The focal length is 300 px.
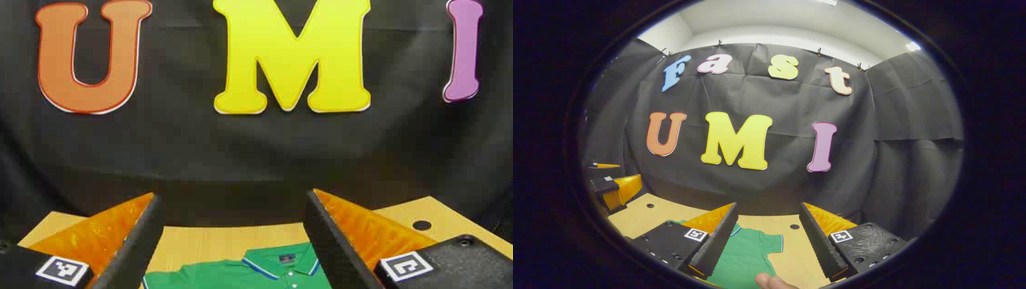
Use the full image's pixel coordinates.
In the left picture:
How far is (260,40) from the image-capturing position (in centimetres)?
56.5

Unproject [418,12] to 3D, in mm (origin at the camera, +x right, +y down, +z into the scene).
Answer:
(401, -329, 558)

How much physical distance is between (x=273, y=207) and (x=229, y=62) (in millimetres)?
394

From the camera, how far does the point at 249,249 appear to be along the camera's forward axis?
61.2 centimetres

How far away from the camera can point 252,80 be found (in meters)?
0.588

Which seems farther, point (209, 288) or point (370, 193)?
point (370, 193)

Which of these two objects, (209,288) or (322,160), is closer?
(209,288)

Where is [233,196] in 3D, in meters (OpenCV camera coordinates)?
(-0.050, 0.136, 0.667)

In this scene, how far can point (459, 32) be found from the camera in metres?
0.569

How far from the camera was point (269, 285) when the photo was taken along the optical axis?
496mm

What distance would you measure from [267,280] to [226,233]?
7.53 inches

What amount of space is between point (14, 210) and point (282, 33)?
0.918 meters

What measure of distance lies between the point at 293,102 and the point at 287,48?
132mm

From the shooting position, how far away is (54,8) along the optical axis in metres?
0.501

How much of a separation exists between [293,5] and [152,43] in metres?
0.317

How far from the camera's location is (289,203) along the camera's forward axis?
0.692 metres

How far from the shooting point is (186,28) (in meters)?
0.549

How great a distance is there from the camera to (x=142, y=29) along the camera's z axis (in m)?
0.540

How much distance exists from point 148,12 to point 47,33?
0.884 ft

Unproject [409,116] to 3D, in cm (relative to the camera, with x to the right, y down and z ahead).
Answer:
(36.9, -5.5, 63.9)
